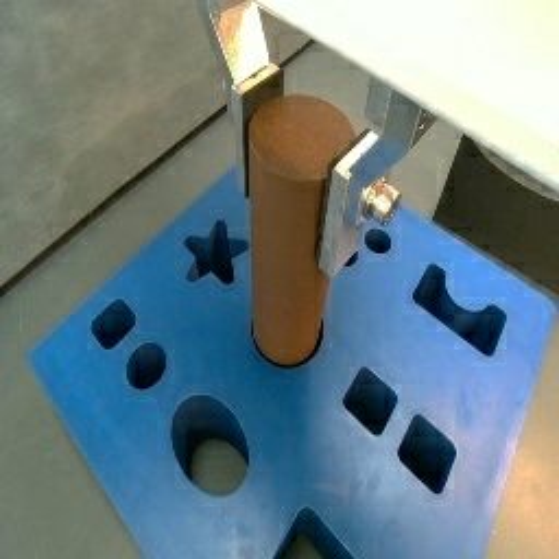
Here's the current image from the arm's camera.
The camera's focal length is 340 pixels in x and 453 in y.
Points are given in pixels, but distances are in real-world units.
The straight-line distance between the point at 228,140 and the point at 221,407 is 26 cm.
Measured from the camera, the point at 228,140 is 38 cm away.
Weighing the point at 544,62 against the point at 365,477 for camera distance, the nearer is the point at 544,62.
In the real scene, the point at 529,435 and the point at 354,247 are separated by 18 cm, point to point.
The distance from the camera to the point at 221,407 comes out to 19 cm.
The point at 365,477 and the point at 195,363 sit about 10 cm from each other.
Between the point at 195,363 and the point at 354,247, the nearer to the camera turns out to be the point at 354,247.
